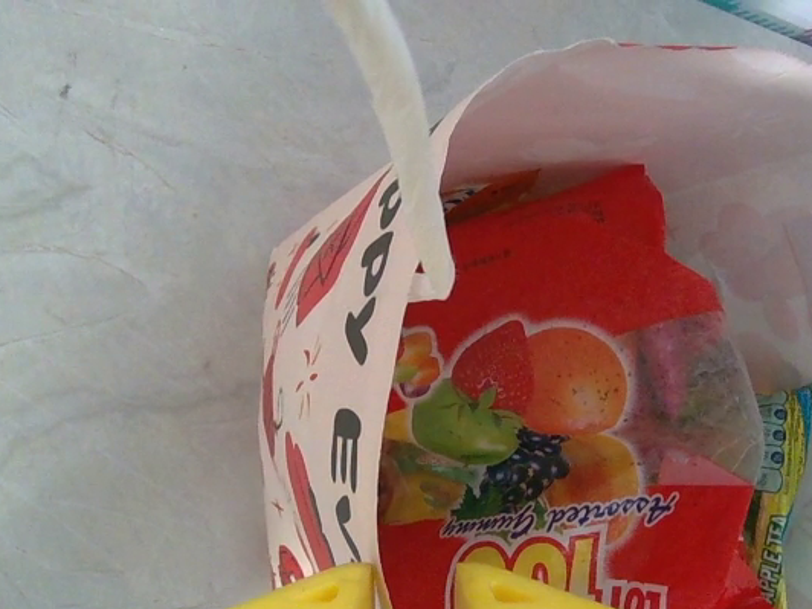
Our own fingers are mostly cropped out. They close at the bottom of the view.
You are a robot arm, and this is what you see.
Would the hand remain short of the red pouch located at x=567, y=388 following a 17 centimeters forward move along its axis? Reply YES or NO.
NO
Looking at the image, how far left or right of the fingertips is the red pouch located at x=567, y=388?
About 45 millimeters to the right.
